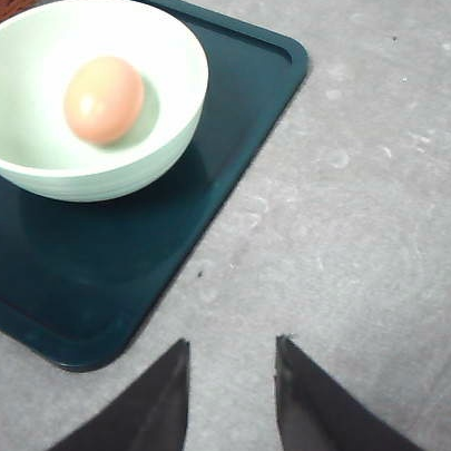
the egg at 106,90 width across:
4.2 cm
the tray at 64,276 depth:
27.0 cm
